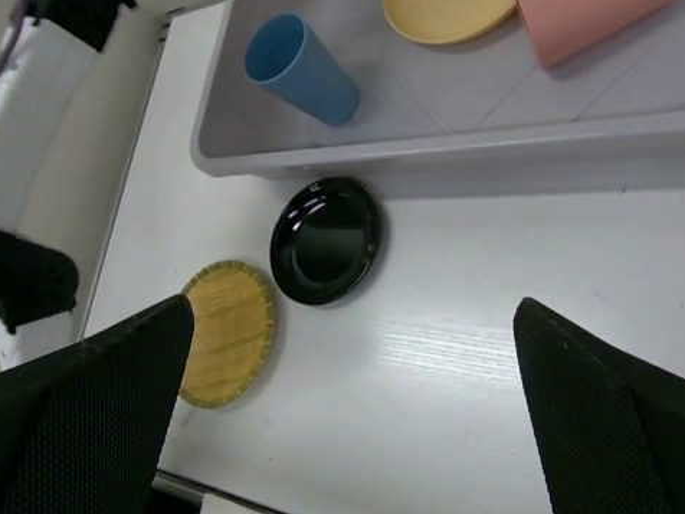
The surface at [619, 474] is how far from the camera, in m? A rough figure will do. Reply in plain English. The surface at [619, 474] sits 0.08 metres from the camera.
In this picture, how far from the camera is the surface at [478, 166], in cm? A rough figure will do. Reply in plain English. From the viewpoint of this photo, the surface at [478, 166] is 57 centimetres away.
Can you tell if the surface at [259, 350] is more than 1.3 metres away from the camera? no
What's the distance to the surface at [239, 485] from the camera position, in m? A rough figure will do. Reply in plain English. The estimated depth of the surface at [239, 485] from the camera is 0.64 metres.
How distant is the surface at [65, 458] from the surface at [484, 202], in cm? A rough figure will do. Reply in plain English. The vector from the surface at [484, 202] to the surface at [65, 458] has a length of 51 centimetres.
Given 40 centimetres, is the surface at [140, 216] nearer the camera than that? no
